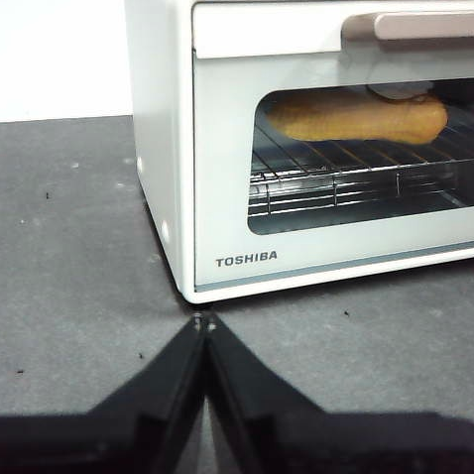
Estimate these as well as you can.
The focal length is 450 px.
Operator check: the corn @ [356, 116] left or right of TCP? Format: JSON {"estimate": "right"}
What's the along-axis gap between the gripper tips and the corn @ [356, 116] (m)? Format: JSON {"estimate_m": 0.24}
